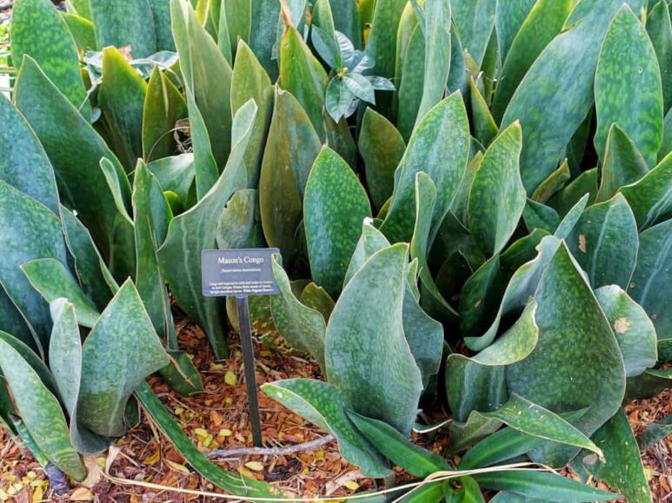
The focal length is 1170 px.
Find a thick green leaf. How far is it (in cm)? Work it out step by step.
Pixel: (203, 238)
Edges: (188, 313), (248, 102)
Apparent size = sqrt((248 - 188)^2 + (313 - 102)^2) = 219 px
Real size: about 41.1 cm
Distance = focal length * real size / apparent size = 1170 * 41.1 / 219 = 219.6 cm
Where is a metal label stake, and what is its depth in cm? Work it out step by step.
Pixel: (240, 287)
Edges: (235, 249), (260, 445)
Apparent size = sqrt((260 - 235)^2 + (445 - 249)^2) = 198 px
Real size: about 35.0 cm
Distance = focal length * real size / apparent size = 1170 * 35.0 / 198 = 206.8 cm
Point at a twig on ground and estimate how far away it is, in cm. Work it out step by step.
Pixel: (270, 450)
Edges: (207, 456), (334, 440)
Apparent size = sqrt((334 - 207)^2 + (456 - 440)^2) = 128 px
Real size: about 25.4 cm
Distance = focal length * real size / apparent size = 1170 * 25.4 / 128 = 232.2 cm
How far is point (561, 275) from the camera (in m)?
1.961
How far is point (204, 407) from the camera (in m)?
2.464
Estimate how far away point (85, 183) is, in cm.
237.6
